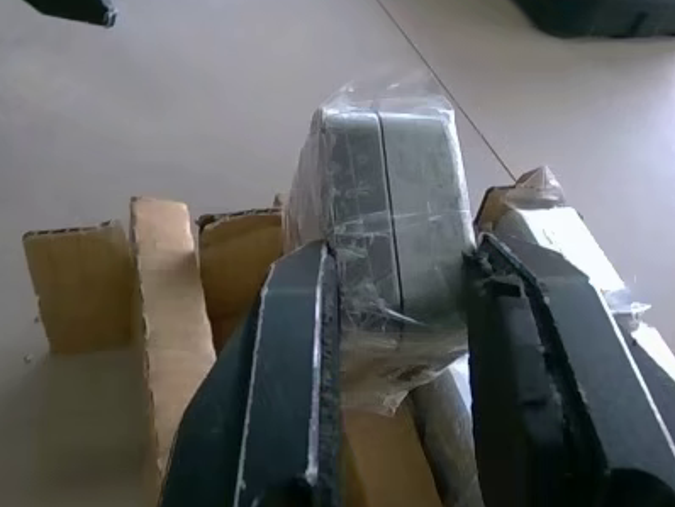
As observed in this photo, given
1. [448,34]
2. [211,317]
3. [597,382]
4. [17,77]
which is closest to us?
[597,382]

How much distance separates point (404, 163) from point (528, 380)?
0.047 metres

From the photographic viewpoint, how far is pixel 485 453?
7.8 cm

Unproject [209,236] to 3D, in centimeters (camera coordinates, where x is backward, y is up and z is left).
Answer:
(-17.2, 0.4, 3.3)

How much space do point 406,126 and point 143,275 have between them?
84 mm

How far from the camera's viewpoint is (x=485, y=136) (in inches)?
12.62

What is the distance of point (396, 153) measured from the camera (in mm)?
106

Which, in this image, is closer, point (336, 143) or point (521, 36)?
point (336, 143)

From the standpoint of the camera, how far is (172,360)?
5.80 inches

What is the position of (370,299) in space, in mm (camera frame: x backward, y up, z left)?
(-97, -7, -5)

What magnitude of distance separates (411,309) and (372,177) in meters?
0.022

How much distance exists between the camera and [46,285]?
17.8cm

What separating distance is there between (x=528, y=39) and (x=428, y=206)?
328 millimetres

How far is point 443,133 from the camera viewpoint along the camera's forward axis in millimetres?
108

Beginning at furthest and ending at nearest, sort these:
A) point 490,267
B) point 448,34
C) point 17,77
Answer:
point 448,34
point 17,77
point 490,267

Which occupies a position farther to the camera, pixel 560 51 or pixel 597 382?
pixel 560 51

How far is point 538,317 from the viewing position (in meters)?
0.073

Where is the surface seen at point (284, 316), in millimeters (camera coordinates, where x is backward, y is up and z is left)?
(-74, -7, 6)

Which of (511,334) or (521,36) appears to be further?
(521,36)

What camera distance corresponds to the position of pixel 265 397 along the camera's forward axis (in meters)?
0.065

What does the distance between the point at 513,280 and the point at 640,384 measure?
2.1 cm

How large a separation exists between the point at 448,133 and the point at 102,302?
0.390 ft

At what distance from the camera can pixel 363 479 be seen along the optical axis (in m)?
0.141
